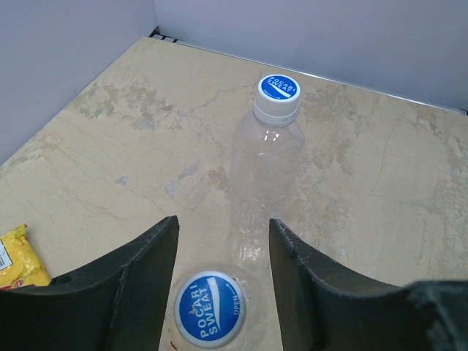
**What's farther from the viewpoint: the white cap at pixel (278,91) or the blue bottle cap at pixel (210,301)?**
the white cap

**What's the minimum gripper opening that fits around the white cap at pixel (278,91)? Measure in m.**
0.028 m

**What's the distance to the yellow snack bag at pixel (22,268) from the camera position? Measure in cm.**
31.1 cm

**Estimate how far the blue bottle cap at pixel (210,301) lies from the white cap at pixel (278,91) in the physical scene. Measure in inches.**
5.4 in

